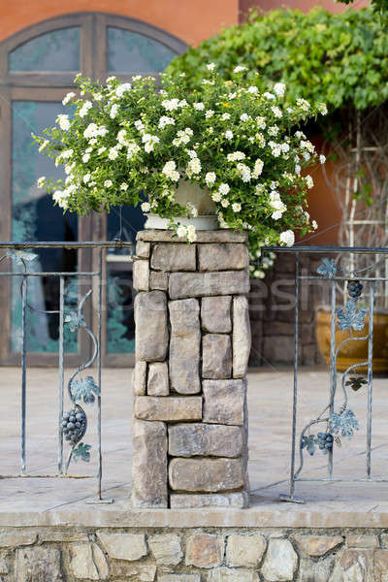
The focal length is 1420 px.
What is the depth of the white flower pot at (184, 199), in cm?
488.7
